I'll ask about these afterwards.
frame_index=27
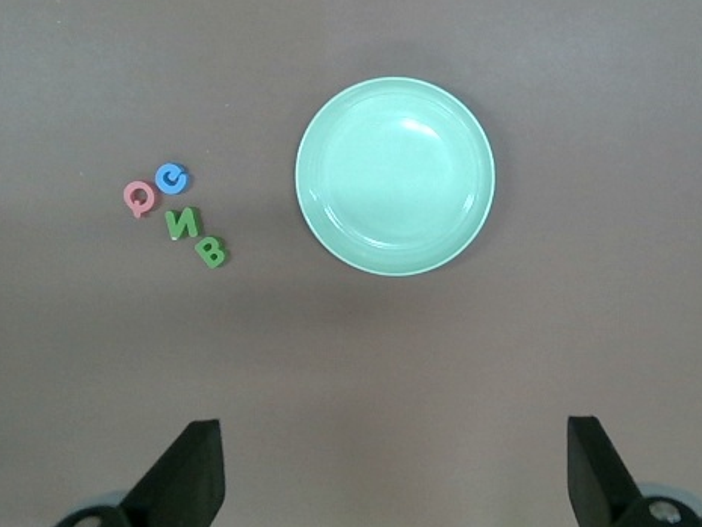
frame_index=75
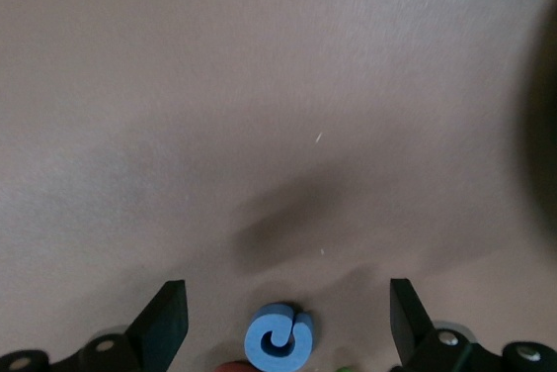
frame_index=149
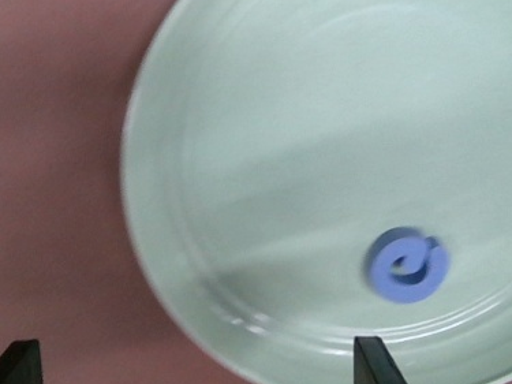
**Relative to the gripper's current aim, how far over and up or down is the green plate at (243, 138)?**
15 millimetres right / 61 millimetres up

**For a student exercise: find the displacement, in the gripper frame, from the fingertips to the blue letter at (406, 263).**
81 millimetres right / 10 millimetres up / 48 millimetres forward

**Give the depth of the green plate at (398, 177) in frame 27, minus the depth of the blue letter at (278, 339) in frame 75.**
424 millimetres

